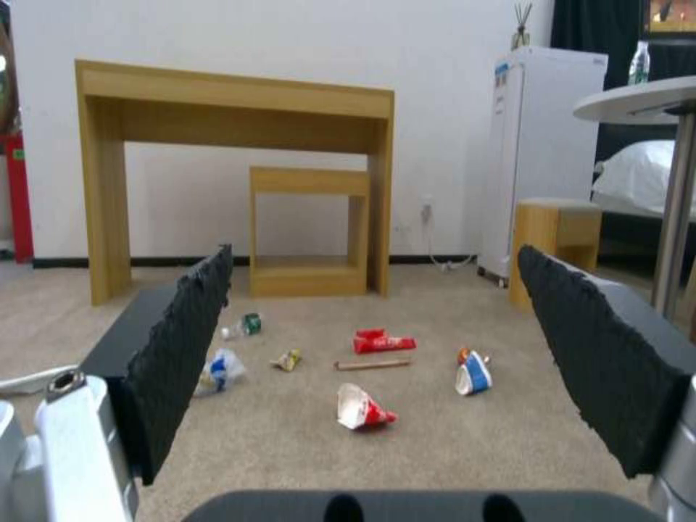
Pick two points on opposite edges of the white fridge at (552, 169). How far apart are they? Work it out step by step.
Physical size: about 60.7 cm
Opposite edges: (487, 162), (591, 174)
Size in pixels = sqrt((591 - 487)^2 + (174 - 162)^2) = 105 px
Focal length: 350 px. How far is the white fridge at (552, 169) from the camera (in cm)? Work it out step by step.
Distance from the camera = focal length * physical size / size in pixels = 350 * 60.7 / 105 = 202.3 cm
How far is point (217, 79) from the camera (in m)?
1.54
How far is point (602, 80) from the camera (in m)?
2.00
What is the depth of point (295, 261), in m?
1.99
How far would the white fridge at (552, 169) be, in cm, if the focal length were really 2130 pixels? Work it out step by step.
Distance from the camera = focal length * physical size / size in pixels = 2130 * 60.7 / 105 = 1231.3 cm
